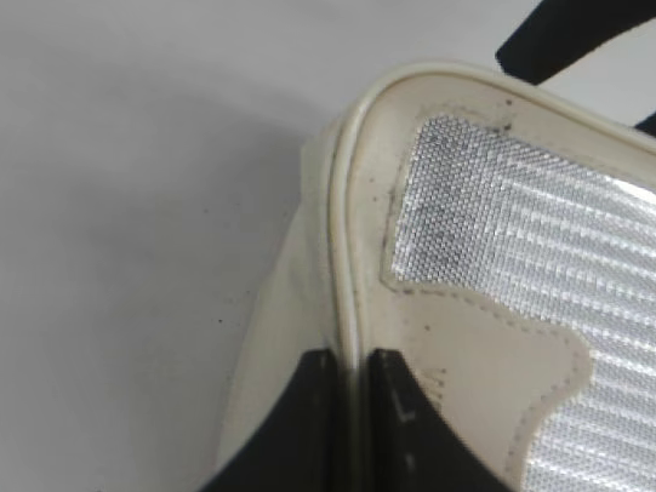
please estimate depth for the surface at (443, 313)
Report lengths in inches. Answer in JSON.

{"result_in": 8}

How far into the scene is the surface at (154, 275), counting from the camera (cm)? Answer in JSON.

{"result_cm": 21}

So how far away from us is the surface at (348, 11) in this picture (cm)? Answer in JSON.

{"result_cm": 24}

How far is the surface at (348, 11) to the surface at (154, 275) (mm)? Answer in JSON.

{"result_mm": 130}

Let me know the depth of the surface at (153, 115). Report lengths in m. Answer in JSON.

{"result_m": 0.22}

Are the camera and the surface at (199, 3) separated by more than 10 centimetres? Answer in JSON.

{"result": true}

